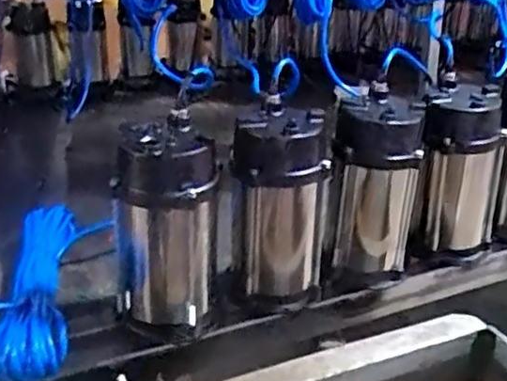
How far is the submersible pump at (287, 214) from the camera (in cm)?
89.7
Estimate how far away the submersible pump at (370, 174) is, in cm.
95.4
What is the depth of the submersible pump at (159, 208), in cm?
82.9
